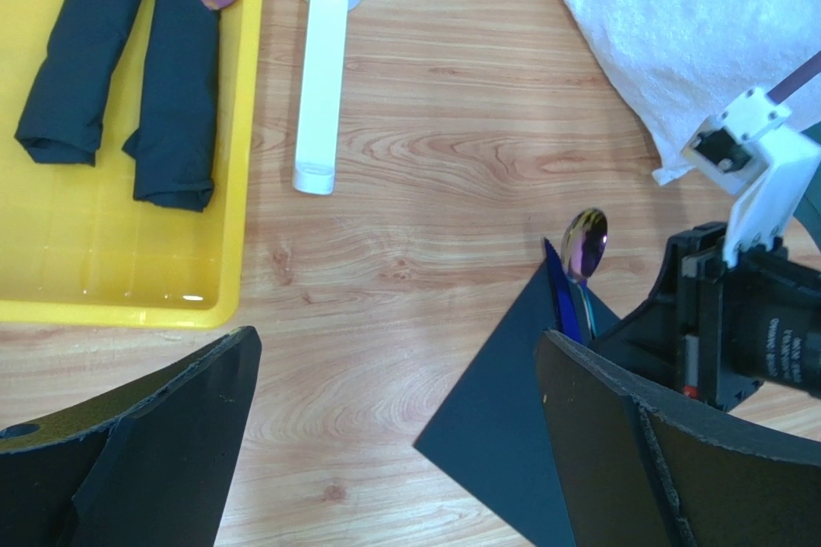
Imagine arms parked at each side of the frame. Which arm, left or right, would need to stretch less to reach the yellow bin at 39,249?
left
A person stands in front of the camera, facing it. Which of their hands, right or left, is nearer to the yellow bin at 39,249?
right
If the robot shifts sideways to the camera's right, does it go toward or away from the dark cloth at 170,143?
away from
